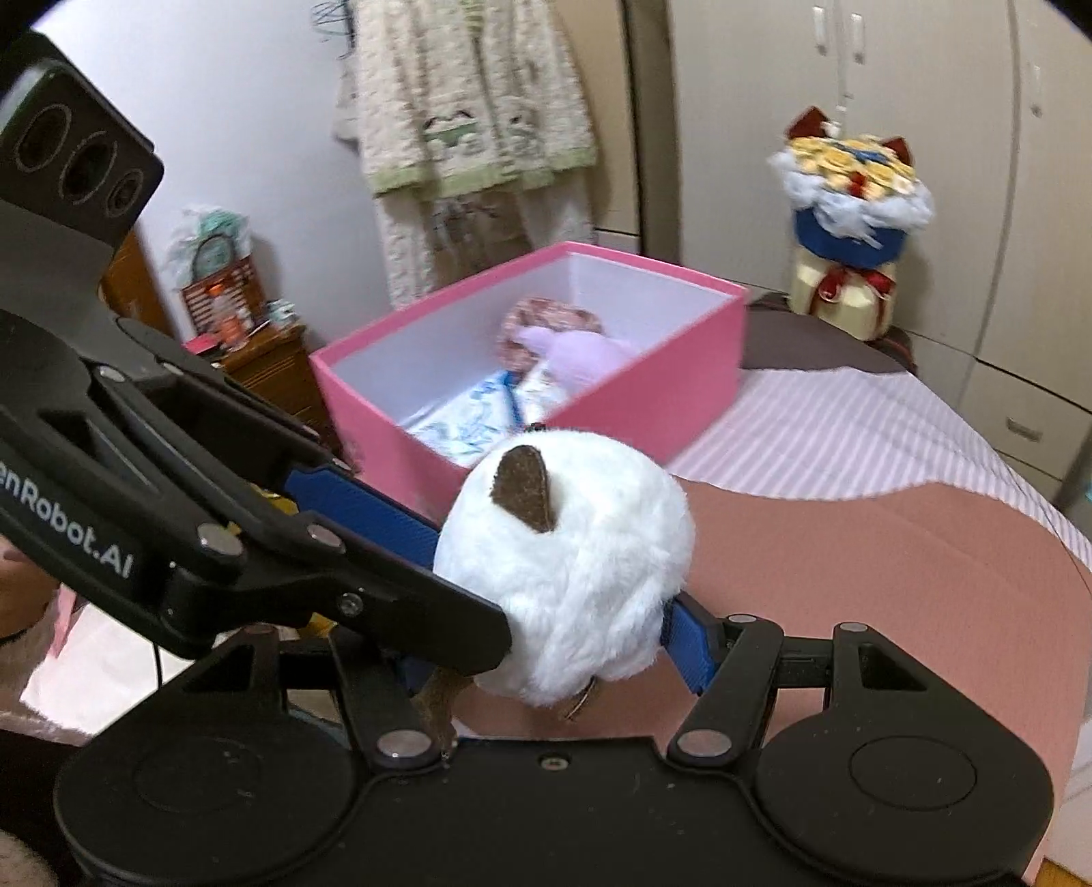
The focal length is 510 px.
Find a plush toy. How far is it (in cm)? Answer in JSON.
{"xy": [574, 546], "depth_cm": 11.3}
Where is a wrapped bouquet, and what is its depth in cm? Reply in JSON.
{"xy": [854, 225], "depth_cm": 57.8}
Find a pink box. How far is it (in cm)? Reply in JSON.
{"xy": [689, 355], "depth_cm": 34.0}
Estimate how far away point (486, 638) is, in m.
0.109
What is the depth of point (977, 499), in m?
0.323
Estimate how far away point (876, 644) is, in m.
0.079
